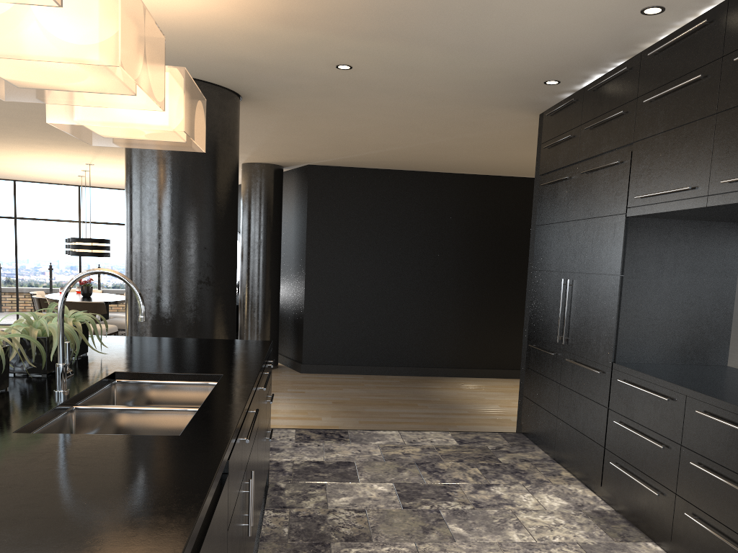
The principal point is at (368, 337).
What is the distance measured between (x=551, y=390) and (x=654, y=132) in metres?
1.90

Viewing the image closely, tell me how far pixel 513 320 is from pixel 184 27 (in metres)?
6.26

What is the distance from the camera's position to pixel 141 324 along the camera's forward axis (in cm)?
447

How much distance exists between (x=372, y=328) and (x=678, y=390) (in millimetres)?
5751

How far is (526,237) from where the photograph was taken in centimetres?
858

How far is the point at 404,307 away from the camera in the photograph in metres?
8.55

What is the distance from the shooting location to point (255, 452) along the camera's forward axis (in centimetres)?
255

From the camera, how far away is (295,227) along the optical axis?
8627 mm

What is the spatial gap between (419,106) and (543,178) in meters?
1.10

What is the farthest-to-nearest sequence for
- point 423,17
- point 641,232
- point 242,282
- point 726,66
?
1. point 242,282
2. point 641,232
3. point 423,17
4. point 726,66

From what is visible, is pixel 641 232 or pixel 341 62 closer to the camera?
pixel 641 232

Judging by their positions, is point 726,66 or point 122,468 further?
point 726,66

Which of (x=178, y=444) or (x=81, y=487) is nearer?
(x=81, y=487)

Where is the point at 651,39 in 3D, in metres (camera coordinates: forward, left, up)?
(3.26, -1.45, 1.53)

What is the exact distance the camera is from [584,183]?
407 cm

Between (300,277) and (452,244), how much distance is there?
6.86ft

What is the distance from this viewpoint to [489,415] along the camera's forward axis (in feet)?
21.7

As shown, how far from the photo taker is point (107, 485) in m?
1.31

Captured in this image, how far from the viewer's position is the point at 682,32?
3.03 metres

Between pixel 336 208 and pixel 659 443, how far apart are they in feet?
19.4

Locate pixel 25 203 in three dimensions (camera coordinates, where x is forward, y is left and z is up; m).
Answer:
(12.02, 6.49, 2.53)

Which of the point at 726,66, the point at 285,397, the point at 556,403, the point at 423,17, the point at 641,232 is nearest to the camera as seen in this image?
the point at 726,66

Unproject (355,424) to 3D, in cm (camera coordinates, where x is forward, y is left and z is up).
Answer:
(601, 13, -82)
